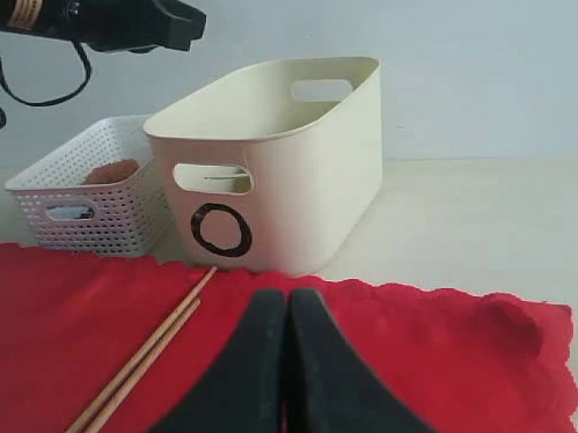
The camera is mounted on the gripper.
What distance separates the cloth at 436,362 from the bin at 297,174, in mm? 164
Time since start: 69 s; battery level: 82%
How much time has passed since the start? 69 seconds
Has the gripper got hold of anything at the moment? It doesn't appear to be holding anything.
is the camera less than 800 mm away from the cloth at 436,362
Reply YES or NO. YES
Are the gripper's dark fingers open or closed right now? The fingers look closed together.
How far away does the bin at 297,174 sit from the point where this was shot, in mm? 433
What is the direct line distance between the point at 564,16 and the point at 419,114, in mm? 173
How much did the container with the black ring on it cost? I can't tell its price from a photo.
